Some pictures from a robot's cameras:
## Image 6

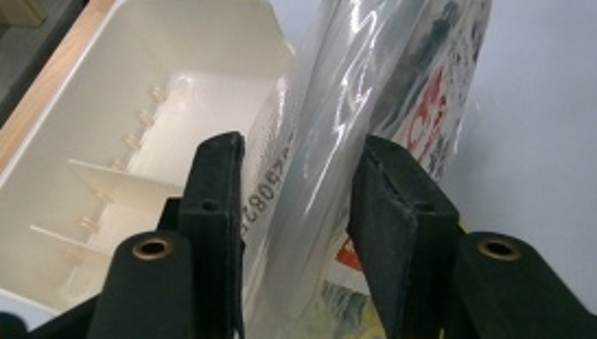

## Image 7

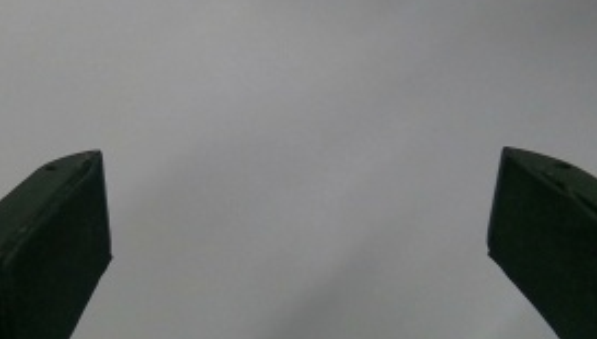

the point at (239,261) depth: 17.0 cm.
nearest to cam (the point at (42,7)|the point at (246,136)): The point at (246,136).
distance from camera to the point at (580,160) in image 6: 31.9 cm.
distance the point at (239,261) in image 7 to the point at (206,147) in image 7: 5.5 cm.
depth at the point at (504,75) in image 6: 36.1 cm.
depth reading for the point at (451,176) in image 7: 17.7 cm.
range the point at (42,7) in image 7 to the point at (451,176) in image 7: 26.2 cm.
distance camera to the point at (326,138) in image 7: 19.4 cm.
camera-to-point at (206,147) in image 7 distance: 20.0 cm.
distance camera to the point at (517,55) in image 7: 20.3 cm.
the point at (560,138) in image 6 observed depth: 32.8 cm.
